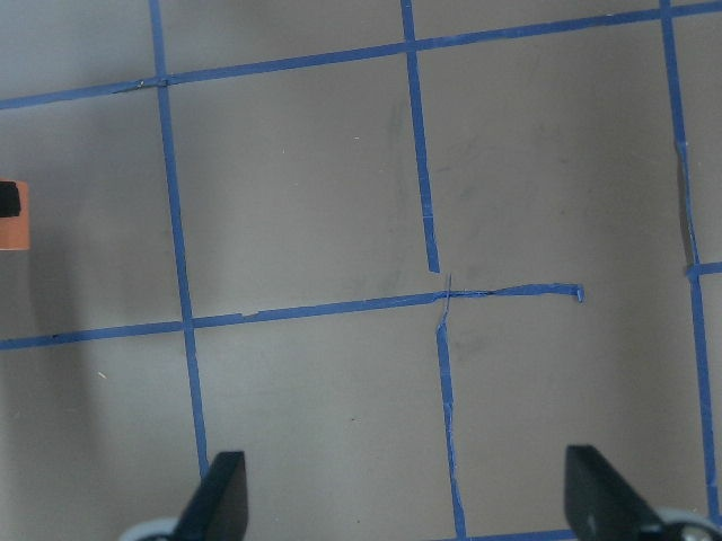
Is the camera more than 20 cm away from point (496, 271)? yes
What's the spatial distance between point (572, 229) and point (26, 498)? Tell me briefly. approx 60.4 cm
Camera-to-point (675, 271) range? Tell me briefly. Point (675, 271) sits about 48.5 cm away.
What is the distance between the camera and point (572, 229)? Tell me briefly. Estimated at 48.9 cm.
